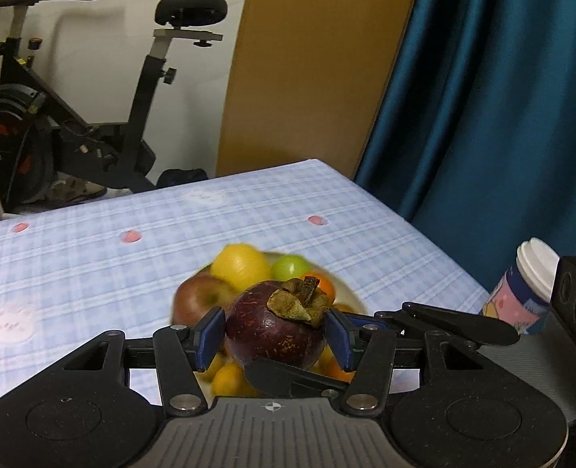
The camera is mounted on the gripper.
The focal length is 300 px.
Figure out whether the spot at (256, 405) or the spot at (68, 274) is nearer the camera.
The spot at (256, 405)
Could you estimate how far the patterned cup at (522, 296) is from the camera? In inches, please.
10.4 inches
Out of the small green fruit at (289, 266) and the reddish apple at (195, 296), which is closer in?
The reddish apple
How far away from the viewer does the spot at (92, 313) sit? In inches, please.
9.7 inches
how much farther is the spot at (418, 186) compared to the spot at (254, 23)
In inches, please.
5.9 inches
